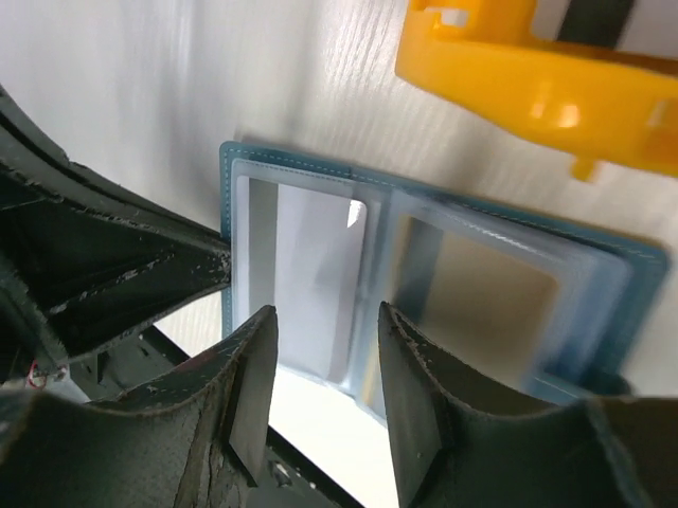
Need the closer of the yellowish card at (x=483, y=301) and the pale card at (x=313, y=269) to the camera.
yellowish card
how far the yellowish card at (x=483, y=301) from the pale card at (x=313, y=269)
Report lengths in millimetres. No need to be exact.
68
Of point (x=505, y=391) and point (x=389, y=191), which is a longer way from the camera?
point (x=389, y=191)
